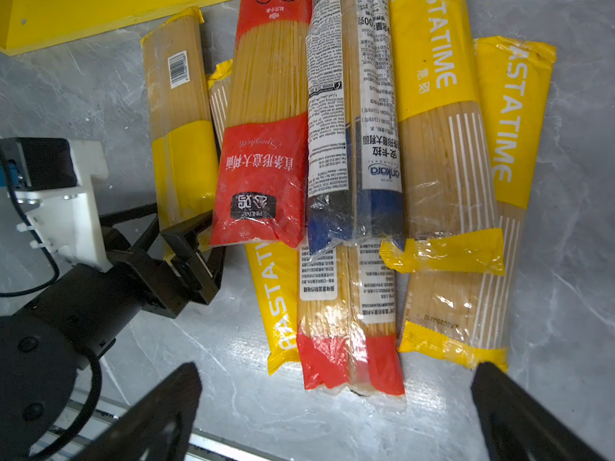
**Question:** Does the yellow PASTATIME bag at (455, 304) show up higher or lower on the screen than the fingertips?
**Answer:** higher

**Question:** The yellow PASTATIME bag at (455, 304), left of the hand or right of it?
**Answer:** right

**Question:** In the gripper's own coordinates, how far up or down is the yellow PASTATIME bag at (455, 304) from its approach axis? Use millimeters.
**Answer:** 70 down

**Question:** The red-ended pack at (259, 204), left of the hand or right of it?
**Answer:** left

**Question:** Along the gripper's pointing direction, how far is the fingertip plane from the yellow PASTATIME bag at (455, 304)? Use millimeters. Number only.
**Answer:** 106

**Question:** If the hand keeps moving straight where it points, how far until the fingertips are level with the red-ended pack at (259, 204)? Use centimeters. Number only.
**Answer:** 15.1

